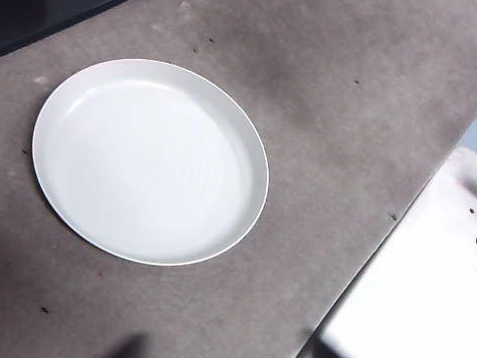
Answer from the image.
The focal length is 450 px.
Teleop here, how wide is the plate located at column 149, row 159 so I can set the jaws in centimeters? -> 18.7 cm
